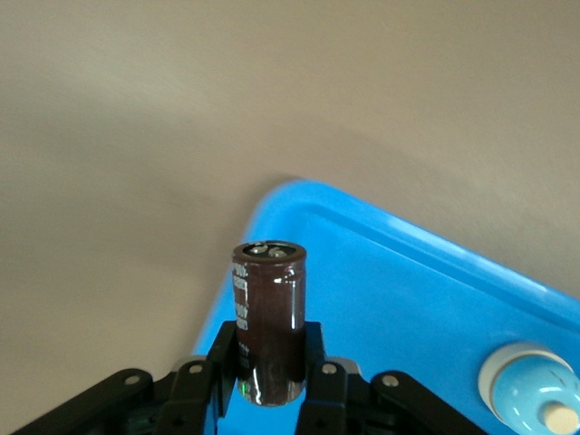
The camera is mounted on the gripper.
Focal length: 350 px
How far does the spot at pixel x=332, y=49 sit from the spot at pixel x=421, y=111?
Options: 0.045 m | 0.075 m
0.075 m
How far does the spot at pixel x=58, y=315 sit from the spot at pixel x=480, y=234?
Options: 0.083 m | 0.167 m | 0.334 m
0.334 m
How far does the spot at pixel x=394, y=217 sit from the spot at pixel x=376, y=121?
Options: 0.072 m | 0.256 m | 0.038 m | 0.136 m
0.072 m
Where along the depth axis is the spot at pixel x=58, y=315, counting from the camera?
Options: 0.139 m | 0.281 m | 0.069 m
0.281 m
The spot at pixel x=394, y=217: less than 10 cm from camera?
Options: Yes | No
No
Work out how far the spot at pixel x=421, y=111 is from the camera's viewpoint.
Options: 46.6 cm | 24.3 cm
24.3 cm
